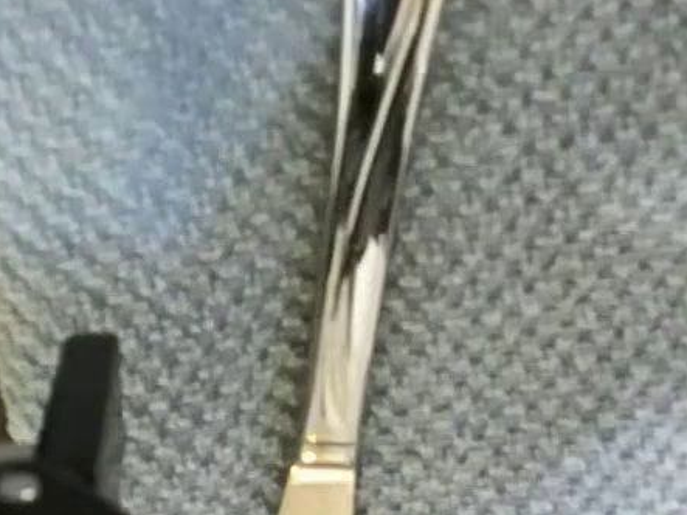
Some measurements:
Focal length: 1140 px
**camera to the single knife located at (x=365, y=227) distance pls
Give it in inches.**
6.7 in.

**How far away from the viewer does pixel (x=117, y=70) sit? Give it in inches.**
6.2 in.

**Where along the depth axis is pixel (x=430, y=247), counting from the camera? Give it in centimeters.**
17.5 cm.

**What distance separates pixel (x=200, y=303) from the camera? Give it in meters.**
0.172 m.

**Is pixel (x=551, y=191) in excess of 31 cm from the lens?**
No.

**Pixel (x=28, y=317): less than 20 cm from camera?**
Yes.

